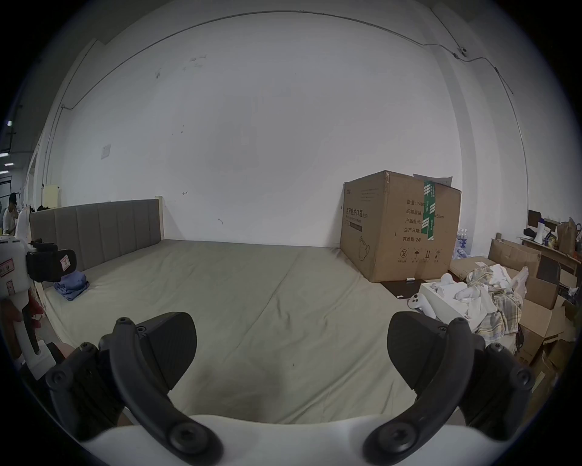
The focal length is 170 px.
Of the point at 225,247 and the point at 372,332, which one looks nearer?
the point at 372,332

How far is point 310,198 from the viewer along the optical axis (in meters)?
1.259

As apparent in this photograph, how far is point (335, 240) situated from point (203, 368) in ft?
3.954

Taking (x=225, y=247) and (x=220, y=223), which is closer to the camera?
(x=225, y=247)

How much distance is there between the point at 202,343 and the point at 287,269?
0.560 m

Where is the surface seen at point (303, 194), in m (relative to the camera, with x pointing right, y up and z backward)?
(0.097, 0.288, -1.253)

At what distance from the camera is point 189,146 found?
45.98 inches

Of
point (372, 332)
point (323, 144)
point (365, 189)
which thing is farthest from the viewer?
point (323, 144)

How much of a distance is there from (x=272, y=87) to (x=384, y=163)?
111.3 centimetres

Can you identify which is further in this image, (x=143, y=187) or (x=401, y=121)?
(x=143, y=187)

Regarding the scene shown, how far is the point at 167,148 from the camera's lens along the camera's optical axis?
3.796 feet

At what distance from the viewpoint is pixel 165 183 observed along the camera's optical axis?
1216 mm

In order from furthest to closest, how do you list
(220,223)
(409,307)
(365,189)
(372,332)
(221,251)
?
(220,223) > (221,251) > (365,189) > (409,307) > (372,332)

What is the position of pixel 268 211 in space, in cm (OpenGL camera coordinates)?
(-16.8, 16.4, -127.4)

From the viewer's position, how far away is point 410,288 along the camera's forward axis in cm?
62.4

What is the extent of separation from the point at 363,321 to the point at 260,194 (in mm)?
1074

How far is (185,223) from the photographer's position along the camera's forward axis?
1283 mm

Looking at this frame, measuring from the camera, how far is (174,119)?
3.630 ft

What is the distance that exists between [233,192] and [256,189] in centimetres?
17.8

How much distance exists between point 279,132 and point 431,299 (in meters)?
1.363

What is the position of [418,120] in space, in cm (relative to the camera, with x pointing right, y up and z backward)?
(118.8, 105.3, -108.3)

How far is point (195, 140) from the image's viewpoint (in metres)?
1.162

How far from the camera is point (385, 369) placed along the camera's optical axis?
263mm
